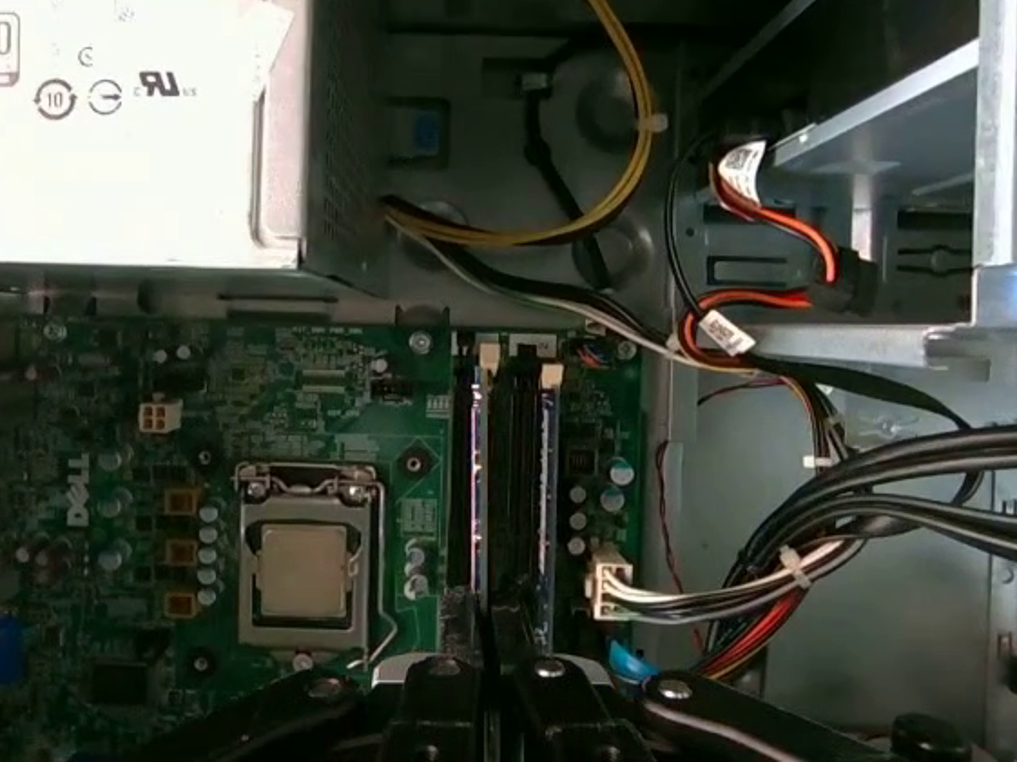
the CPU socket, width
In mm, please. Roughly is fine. The CPU socket is roughly 48 mm across.
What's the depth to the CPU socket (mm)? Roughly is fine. The distance from the camera to the CPU socket is 251 mm.
